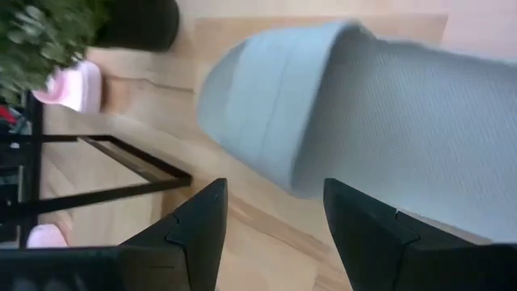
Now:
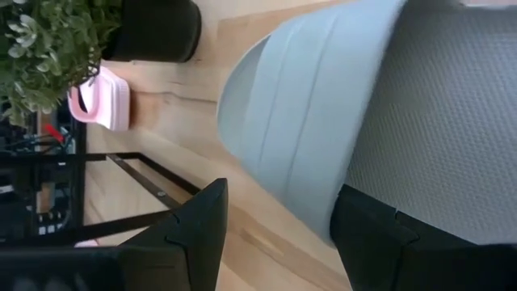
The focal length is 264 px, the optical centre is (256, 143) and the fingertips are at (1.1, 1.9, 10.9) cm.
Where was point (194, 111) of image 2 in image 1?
[169, 97]
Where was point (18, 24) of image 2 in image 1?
[24, 13]
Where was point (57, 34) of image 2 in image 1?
[61, 26]
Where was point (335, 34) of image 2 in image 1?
[294, 49]
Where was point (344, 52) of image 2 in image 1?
[301, 65]
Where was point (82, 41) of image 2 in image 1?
[82, 32]
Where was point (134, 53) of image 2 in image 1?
[119, 43]
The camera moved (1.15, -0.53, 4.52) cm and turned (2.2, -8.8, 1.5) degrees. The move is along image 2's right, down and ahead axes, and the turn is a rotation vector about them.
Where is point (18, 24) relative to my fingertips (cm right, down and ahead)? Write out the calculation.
In image 1: (24, 13)
Lens distortion: small
With the camera's turn undone = (24, 13) rotated by (-2.2, 8.8, -1.5) degrees = (88, 43)
Shift in x = 88 - 18 = 70 px
Pixels from centre = 88 - 256 = -168 px
Depth = (focal length * move right - pixels from centre * move ahead) / shift = (264 * 1.15 - (-168) * 4.52) / 70 = (303.6 - (-759.36)) / 70 = 1062.96 / 70 = 15.2 cm
Right of the camera ~ -13.9 cm
Down from the camera ~ -6.8 cm
Offset = (right, down, depth) - fingertips = (-13.9, -6.8, 15.2) - (1.1, 1.9, 10.9) = (-15.0, -8.7, 4.3) cm
Between the fingers? no
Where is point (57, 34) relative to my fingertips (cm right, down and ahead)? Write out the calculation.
In image 1: (61, 26)
Lens distortion: small
With the camera's turn undone = (61, 26) rotated by (-2.2, 8.8, -1.5) degrees = (117, 52)
Shift in x = 117 - 57 = 60 px
Pixels from centre = 117 - 256 = -139 px
Depth = (focal length * move right - pixels from centre * move ahead) / shift = (264 * 1.15 - (-139) * 4.52) / 60 = (303.6 - (-628.28)) / 60 = 931.88 / 60 = 15.5 cm
Right of the camera ~ -11.9 cm
Down from the camera ~ -6.5 cm
Offset = (right, down, depth) - fingertips = (-11.9, -6.5, 15.5) - (1.1, 1.9, 10.9) = (-13.0, -8.4, 4.6) cm
Between the fingers? no
